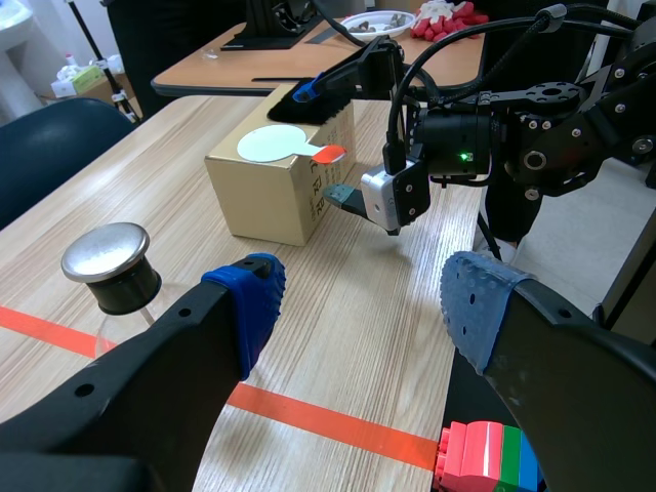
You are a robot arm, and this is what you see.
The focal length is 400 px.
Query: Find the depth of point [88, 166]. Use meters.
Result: 0.638 meters.
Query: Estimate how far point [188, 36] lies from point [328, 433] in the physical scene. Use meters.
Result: 1.220 meters.
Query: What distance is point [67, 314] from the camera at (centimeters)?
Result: 41.3 centimeters.
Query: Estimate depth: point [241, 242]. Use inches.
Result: 18.2 inches.
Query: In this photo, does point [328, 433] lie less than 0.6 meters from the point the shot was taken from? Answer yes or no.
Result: Yes.
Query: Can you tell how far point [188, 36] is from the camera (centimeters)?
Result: 115.5 centimeters.
